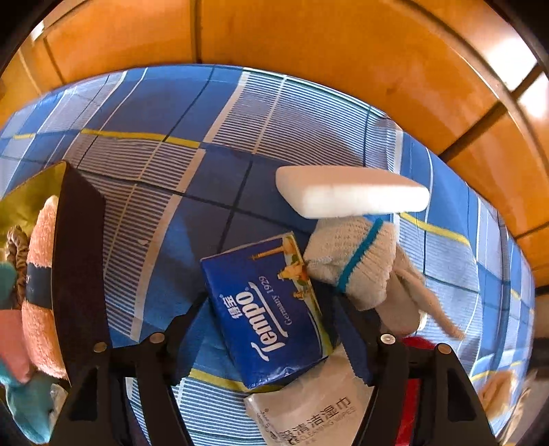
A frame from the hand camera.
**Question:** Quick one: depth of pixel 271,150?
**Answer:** 15.5 centimeters

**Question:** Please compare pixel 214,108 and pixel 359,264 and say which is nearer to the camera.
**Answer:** pixel 359,264

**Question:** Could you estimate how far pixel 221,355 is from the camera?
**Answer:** 10.9 centimeters

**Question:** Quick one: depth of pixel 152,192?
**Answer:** 13.0 centimeters

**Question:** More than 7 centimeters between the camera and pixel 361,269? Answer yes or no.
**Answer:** yes

